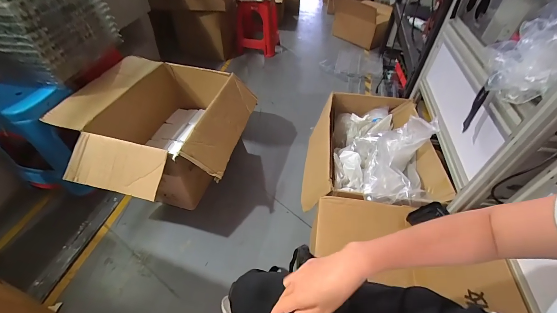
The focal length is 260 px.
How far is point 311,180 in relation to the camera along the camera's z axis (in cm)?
100.9

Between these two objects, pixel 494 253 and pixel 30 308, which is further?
pixel 30 308

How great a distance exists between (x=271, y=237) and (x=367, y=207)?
0.585m

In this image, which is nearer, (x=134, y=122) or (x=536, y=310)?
(x=536, y=310)

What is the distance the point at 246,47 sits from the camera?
6.422ft

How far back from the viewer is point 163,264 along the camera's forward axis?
1065 millimetres

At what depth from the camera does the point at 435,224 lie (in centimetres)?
38.2

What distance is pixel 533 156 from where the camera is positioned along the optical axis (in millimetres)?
564

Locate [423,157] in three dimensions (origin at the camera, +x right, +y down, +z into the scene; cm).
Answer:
(55.8, 0.5, 98.2)

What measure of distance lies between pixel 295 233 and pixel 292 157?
0.484m

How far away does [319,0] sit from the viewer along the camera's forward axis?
2307 millimetres

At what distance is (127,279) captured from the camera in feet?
3.315

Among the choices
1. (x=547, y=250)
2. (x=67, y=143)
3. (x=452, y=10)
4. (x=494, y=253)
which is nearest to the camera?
(x=547, y=250)

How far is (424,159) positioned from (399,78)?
3.253 ft

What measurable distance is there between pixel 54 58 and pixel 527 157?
1538 millimetres

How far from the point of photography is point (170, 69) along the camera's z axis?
4.283ft

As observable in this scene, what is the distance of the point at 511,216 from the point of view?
33.8 cm

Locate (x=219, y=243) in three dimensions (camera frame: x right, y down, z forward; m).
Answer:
(-0.261, 0.384, 1.129)

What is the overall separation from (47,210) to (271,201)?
100.4 cm

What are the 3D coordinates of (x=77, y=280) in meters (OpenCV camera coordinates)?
(-0.798, 0.492, 1.015)

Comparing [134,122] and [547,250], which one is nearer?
[547,250]

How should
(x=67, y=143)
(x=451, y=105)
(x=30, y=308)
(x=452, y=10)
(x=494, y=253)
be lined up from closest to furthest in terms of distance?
(x=494, y=253)
(x=30, y=308)
(x=452, y=10)
(x=67, y=143)
(x=451, y=105)

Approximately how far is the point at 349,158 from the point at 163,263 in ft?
2.854
